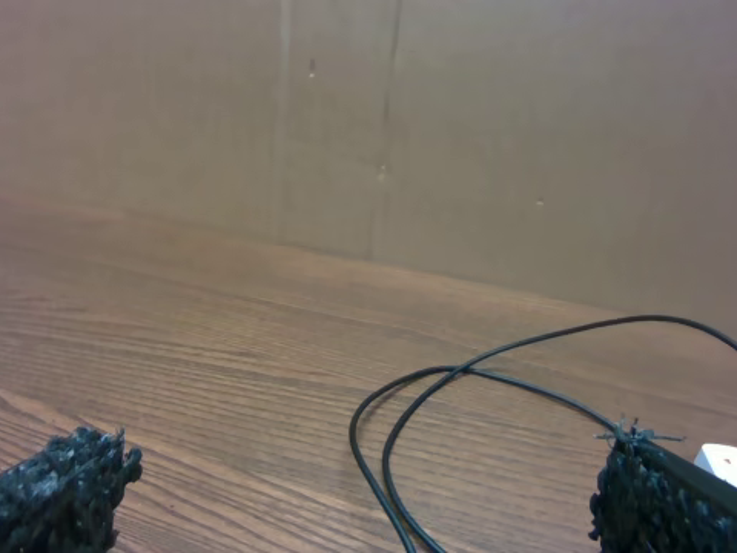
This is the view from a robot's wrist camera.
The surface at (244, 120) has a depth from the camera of 65 centimeters.
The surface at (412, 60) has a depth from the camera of 57 centimeters.
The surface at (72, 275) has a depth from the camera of 55 centimeters.
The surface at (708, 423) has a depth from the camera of 42 centimeters.
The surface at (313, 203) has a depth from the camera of 67 centimeters.
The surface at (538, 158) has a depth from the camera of 57 centimeters.
